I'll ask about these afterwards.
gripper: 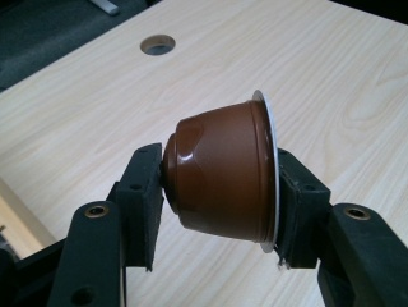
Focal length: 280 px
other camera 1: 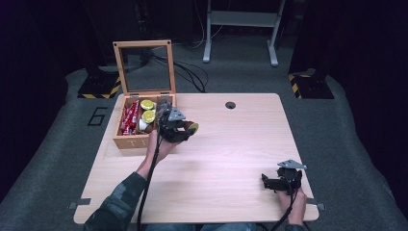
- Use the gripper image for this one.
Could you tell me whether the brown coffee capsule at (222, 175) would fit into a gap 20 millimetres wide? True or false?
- False
